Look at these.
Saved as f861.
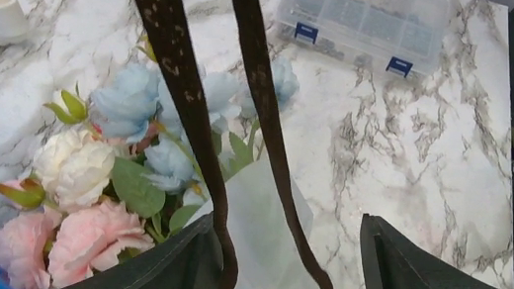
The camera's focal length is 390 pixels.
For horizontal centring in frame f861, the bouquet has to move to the right.
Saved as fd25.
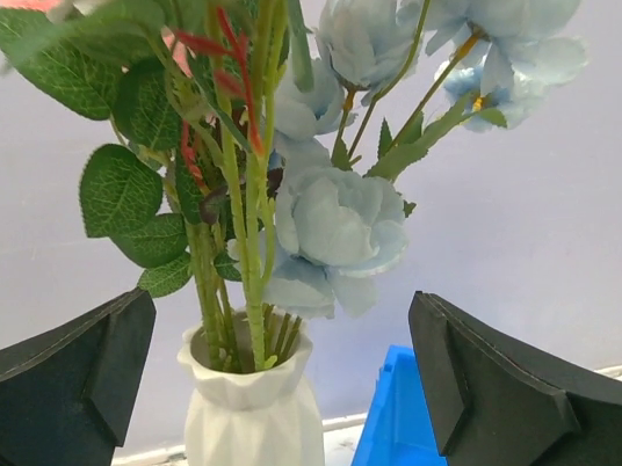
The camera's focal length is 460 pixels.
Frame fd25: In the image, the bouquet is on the left.
